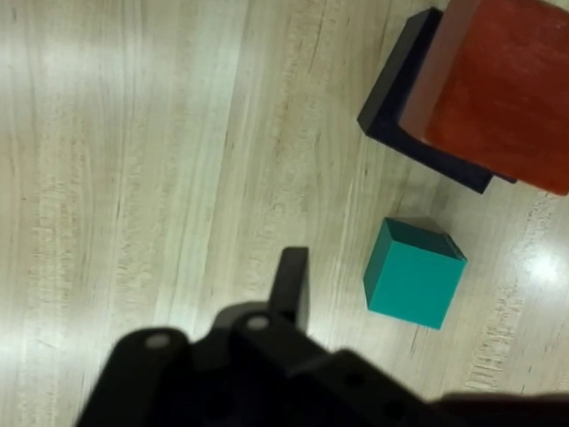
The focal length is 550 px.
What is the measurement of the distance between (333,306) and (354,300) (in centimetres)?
1.4

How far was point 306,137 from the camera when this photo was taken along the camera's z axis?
328 mm

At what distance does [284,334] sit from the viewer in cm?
11.1

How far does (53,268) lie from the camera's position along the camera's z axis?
0.362 metres

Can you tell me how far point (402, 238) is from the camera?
30.7 centimetres

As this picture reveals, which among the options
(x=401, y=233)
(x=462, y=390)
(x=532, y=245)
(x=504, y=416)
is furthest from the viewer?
(x=462, y=390)

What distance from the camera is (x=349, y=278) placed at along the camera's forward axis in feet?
1.152

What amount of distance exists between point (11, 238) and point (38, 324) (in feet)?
0.191

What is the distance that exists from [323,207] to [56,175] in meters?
0.159

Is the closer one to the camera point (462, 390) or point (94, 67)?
point (94, 67)

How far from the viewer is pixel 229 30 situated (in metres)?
0.314

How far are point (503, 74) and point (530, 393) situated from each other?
0.979 feet

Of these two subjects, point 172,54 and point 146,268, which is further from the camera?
point 146,268

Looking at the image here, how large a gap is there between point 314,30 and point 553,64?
185 millimetres

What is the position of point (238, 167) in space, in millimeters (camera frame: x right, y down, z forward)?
(-27, -28, 336)

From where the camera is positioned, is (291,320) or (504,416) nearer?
(504,416)

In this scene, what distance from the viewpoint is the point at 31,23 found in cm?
32.2

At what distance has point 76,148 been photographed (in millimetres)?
340

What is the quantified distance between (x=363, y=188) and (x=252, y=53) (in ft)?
0.336

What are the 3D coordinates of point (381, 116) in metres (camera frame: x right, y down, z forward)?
(0.046, -0.046, 0.252)

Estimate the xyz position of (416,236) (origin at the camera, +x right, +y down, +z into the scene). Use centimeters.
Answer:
(7.8, 1.4, 31.8)

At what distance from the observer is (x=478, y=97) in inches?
5.91

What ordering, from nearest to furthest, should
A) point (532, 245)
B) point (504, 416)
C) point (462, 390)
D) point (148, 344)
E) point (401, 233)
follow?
point (504, 416) < point (148, 344) < point (401, 233) < point (532, 245) < point (462, 390)
